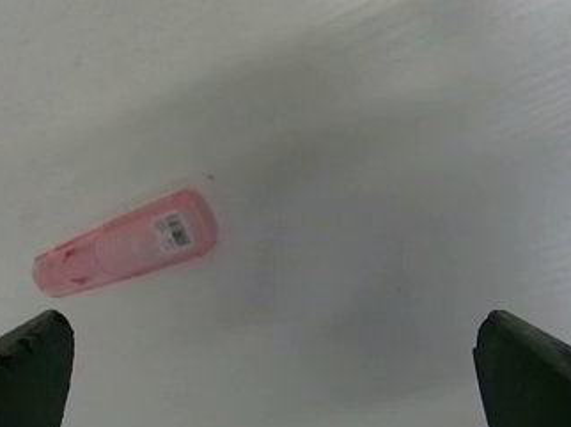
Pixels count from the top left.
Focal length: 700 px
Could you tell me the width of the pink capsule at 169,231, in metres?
0.02
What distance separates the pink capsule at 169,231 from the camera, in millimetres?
266
